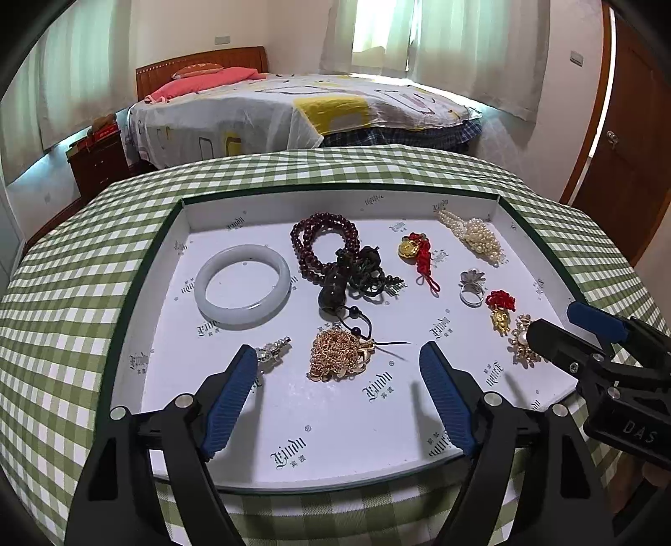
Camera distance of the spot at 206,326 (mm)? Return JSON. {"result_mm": 147}
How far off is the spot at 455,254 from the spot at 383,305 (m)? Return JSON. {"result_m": 0.094}
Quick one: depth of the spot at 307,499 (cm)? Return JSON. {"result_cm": 8.8}
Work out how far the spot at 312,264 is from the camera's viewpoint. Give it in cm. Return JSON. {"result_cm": 18.1}
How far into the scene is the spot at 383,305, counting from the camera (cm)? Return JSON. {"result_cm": 16.9}
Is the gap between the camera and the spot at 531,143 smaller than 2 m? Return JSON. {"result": true}
